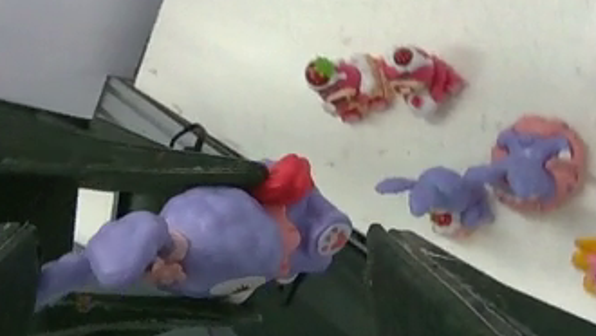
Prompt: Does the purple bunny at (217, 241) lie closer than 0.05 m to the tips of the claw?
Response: yes

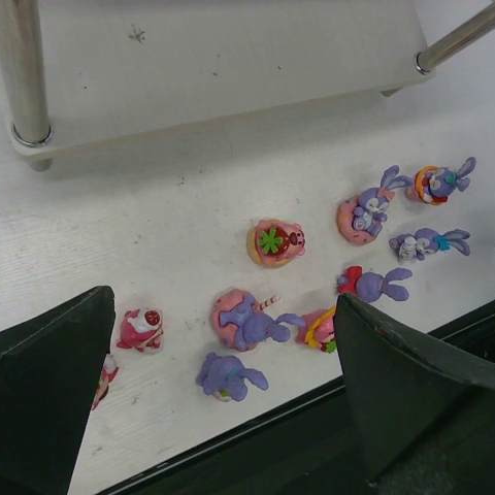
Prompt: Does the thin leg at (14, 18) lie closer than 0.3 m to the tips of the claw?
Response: yes

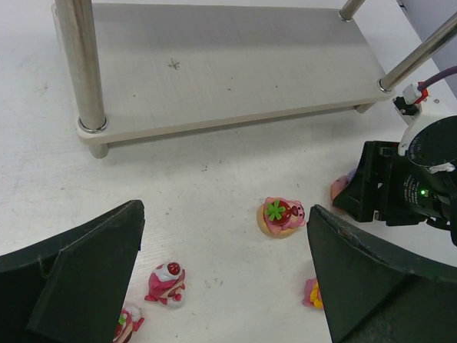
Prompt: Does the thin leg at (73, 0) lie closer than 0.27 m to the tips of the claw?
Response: yes

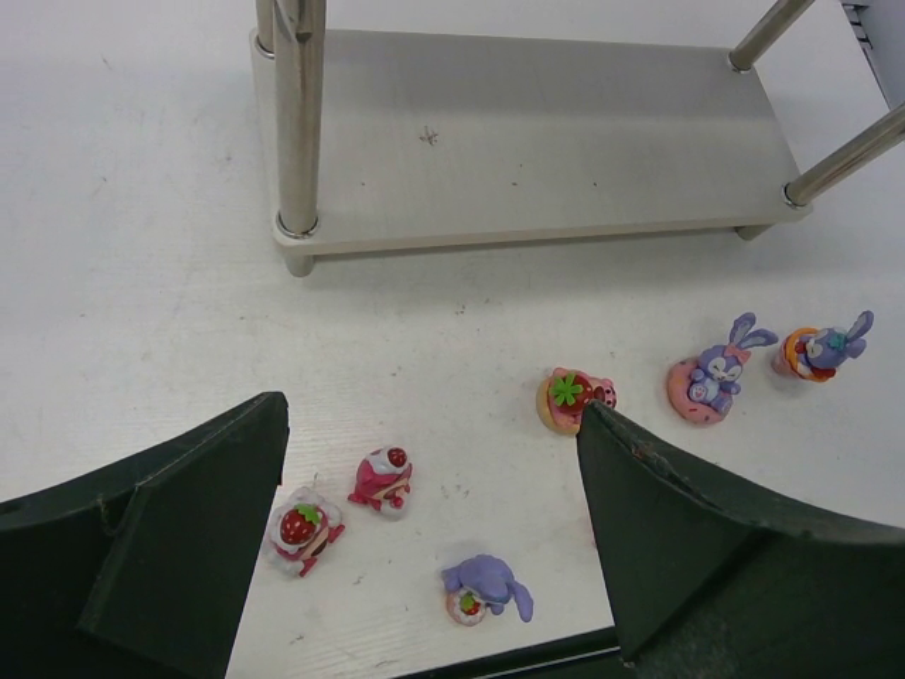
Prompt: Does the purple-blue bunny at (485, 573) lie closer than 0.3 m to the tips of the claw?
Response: yes

